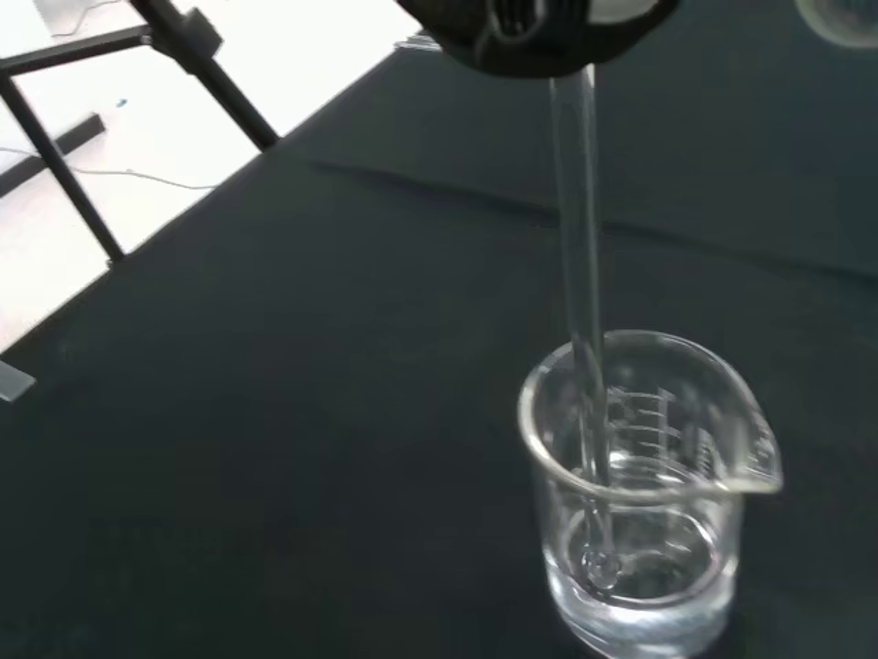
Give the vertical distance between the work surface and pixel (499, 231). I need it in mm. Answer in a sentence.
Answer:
Its height is 0mm.
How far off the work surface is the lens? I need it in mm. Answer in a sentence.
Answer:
It's 288mm up.
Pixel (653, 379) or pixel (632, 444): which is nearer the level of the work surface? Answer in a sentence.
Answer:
Pixel (632, 444) is lower.
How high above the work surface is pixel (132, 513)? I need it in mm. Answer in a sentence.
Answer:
It's 0mm up.
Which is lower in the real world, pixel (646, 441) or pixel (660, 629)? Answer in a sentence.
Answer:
It's pixel (660, 629).
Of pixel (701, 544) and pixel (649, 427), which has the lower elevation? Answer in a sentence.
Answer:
It's pixel (701, 544).
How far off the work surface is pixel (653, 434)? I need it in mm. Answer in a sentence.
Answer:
It's 55mm up.
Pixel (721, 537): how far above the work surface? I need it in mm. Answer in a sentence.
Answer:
Its height is 37mm.
